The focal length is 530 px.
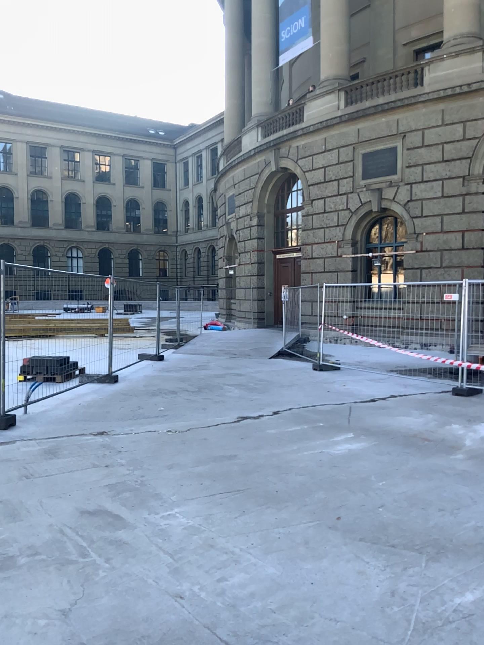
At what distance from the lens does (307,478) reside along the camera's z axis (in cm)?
455

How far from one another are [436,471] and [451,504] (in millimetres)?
740

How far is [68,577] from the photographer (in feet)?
9.51

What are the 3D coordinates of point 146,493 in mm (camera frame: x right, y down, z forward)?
(-741, 1397, 4137)

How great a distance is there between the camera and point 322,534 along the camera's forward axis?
348cm

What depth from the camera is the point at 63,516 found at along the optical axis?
3.68 metres

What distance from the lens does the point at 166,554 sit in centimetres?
317

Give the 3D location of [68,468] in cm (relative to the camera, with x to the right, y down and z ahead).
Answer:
(-153, 135, 466)

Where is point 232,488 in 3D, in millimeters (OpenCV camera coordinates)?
(-73, 1406, 4285)

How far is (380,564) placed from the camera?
10.2 feet

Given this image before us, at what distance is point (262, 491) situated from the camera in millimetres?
4242

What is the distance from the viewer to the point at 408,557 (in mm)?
3201

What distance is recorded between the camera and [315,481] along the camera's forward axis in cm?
449

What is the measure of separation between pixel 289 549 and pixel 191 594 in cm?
76
